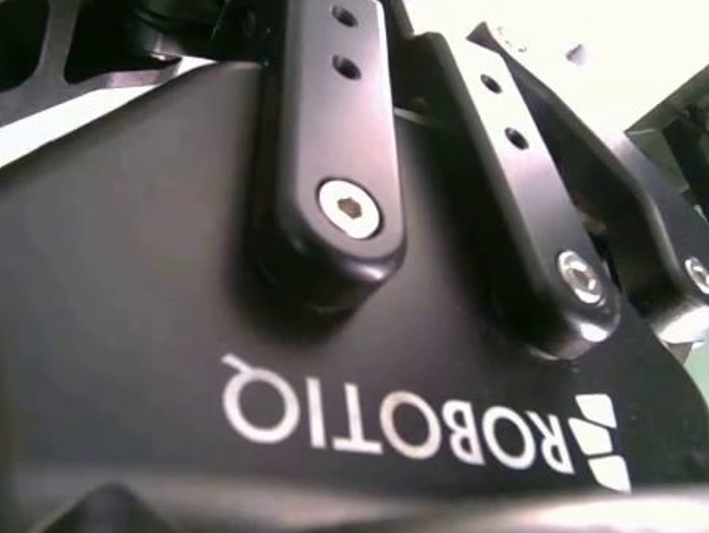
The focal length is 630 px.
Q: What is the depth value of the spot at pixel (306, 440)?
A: 0.063 metres
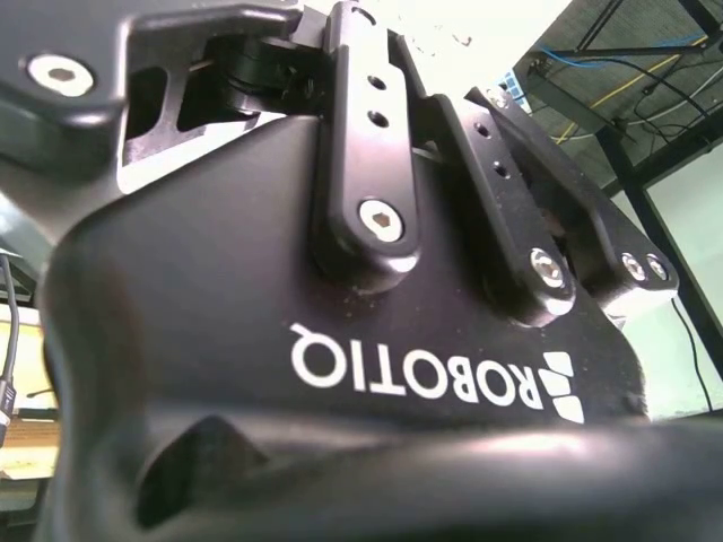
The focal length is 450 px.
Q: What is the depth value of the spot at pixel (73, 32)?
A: 0.067 metres
